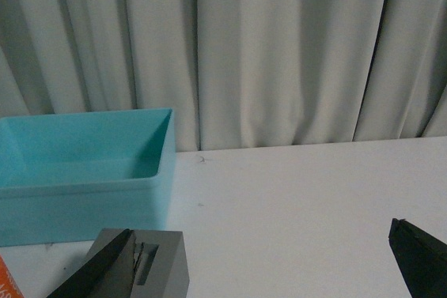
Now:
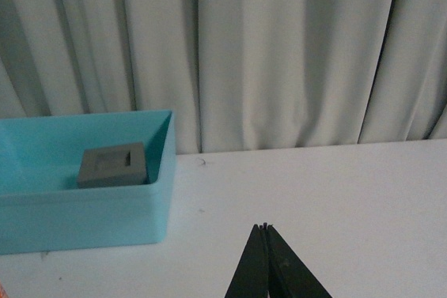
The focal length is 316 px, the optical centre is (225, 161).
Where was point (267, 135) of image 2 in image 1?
[264, 133]
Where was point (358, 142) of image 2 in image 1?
[353, 140]
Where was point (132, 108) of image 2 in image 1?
[133, 106]
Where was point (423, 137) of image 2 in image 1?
[416, 135]
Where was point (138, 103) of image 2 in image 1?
[139, 102]
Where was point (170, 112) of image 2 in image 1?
[170, 110]
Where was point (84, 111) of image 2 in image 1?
[86, 109]
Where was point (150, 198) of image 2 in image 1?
[151, 190]
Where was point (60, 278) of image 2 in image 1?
[64, 268]
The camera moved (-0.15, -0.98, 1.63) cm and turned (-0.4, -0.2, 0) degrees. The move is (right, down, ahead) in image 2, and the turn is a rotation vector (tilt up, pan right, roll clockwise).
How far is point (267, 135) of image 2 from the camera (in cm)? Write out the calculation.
Same point in image 1: (264, 133)
Lens distortion: small
Without the rotation = (264, 133) rotated by (0.4, 0.2, 0) degrees = (265, 131)
Parallax in y = 131 - 135 = -4 px, too small to triangulate
Depth by eye ≈ 62.3 cm
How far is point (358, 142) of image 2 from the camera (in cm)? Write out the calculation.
Same point in image 1: (353, 140)
Lens distortion: small
Without the rotation = (353, 140) rotated by (0.4, 0.2, 0) degrees = (354, 138)
Parallax in x = 354 - 358 = -4 px, too small to triangulate
Depth by eye ≈ 64.1 cm
